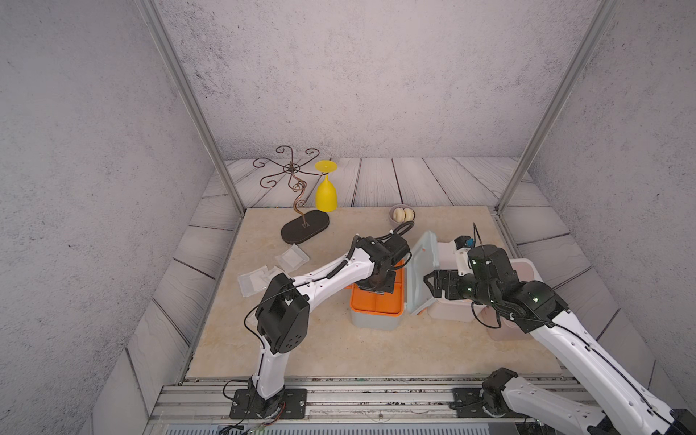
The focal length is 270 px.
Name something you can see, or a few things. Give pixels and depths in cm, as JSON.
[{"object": "aluminium base rail", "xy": [362, 400], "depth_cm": 76.2}, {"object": "yellow plastic wine glass", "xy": [326, 192], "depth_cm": 96.5}, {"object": "brown wire glass rack", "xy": [296, 228], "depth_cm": 115.0}]
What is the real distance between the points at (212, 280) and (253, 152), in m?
0.51
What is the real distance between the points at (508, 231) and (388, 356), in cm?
78.8
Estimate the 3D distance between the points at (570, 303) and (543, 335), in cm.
56.9
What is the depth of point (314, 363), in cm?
82.6
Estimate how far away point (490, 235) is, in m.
1.15
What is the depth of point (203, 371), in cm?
80.5
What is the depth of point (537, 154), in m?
1.02
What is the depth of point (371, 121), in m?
0.97
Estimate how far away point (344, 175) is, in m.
1.14
